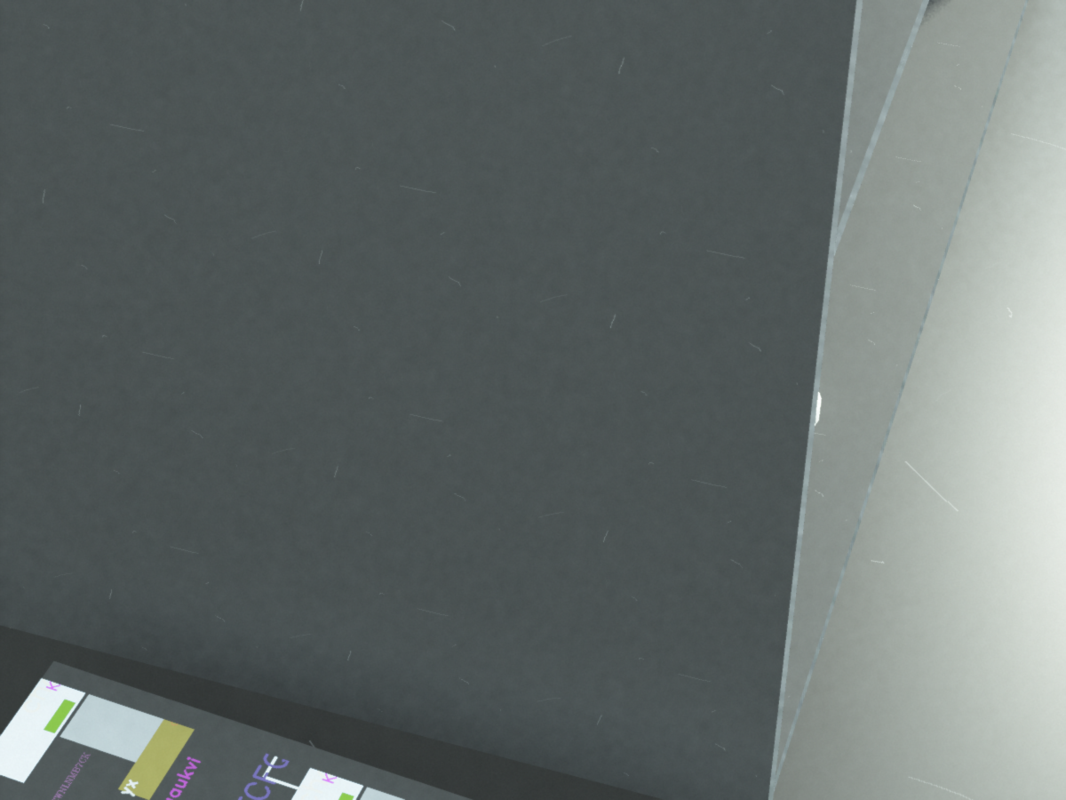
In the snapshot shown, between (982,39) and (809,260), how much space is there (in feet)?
1.17

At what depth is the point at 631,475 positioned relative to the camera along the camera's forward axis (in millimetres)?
522

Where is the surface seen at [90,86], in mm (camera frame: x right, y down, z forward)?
(-87, -62, 497)

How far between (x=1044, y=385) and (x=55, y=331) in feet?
0.94

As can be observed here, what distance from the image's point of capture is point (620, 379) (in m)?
0.50

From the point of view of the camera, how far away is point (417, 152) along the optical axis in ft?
1.58

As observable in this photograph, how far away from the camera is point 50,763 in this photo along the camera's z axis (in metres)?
0.56

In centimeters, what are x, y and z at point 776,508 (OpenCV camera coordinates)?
(5.0, 2.2, 51.5)

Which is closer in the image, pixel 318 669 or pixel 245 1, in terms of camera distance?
pixel 245 1

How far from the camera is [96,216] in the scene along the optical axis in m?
0.52

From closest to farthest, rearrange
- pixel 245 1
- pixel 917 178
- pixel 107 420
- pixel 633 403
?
pixel 245 1 → pixel 633 403 → pixel 107 420 → pixel 917 178

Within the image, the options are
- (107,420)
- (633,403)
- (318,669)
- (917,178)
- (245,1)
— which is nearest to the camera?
(245,1)

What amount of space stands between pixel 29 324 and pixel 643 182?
0.16 metres

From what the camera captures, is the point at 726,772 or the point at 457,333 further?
the point at 726,772

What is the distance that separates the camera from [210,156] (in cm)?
49.9

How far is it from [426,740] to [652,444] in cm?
12.6

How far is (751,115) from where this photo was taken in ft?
1.48

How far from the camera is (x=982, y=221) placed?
29.35 inches

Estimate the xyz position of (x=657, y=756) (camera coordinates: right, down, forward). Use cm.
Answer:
(2.9, 8.2, 58.2)

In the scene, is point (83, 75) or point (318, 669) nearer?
point (83, 75)

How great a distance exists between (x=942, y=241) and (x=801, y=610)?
0.496ft

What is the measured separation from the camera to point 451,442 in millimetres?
532

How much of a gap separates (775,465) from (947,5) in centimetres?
34.8
